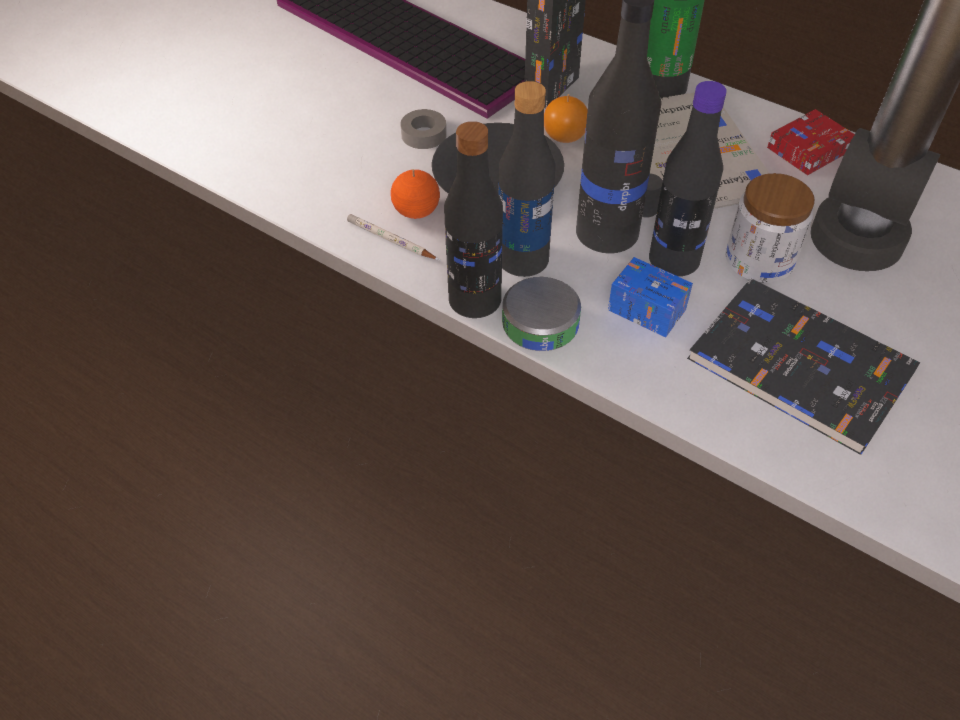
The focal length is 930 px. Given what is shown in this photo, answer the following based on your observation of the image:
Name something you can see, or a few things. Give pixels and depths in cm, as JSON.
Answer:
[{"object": "jar", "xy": [770, 227], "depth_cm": 99.7}, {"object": "pen", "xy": [390, 236], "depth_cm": 110.3}]

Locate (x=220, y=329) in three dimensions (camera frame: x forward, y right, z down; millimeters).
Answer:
(1832, -512, -60)

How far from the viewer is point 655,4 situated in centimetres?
118.2

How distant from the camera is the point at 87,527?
1.557 metres

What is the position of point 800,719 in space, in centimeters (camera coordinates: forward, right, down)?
(135.0, 46.6, 52.3)

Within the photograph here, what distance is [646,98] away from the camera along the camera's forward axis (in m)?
0.944

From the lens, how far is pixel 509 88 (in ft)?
4.184

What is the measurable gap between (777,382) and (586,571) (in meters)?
0.646

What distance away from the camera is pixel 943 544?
853 mm

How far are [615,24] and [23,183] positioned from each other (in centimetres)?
154.4

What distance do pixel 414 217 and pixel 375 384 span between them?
674 mm

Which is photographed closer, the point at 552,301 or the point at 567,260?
the point at 552,301

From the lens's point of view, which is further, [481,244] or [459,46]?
[459,46]

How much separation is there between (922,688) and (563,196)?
911 millimetres

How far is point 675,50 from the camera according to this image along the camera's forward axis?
121.9 centimetres

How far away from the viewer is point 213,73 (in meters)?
1.331

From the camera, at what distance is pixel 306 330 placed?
5.999ft

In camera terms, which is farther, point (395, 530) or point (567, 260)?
point (395, 530)
